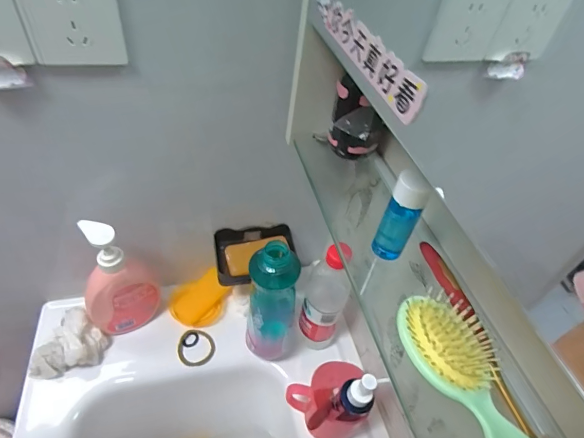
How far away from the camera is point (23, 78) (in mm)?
381

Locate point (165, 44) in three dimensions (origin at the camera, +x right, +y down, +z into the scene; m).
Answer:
(-0.128, -0.176, 0.381)

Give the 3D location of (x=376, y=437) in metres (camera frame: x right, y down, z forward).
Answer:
(0.131, 0.339, 0.594)

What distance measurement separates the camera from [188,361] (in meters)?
0.608

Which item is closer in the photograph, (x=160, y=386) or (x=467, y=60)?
(x=467, y=60)

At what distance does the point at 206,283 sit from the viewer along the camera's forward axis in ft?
2.219

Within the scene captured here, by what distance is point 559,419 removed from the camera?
311 millimetres

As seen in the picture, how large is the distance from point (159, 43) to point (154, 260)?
0.386 meters

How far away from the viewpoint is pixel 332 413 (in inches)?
19.53

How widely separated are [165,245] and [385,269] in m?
0.412

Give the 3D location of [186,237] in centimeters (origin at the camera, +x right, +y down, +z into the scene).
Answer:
(-20.5, 3.6, 73.1)

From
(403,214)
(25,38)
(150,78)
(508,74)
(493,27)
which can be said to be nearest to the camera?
(403,214)

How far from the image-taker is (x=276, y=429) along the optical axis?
0.623m

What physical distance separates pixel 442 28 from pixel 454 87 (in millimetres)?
102

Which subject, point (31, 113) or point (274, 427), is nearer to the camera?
point (31, 113)

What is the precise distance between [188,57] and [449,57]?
33.0 cm

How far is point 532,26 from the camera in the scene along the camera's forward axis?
498 mm

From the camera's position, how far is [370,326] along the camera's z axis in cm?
54.9

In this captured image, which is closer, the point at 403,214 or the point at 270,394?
the point at 403,214

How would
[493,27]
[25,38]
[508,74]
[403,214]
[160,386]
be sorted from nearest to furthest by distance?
1. [403,214]
2. [25,38]
3. [493,27]
4. [508,74]
5. [160,386]

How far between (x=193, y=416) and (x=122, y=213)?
355 mm

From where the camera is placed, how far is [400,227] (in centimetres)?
32.0

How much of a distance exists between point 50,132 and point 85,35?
0.156 metres
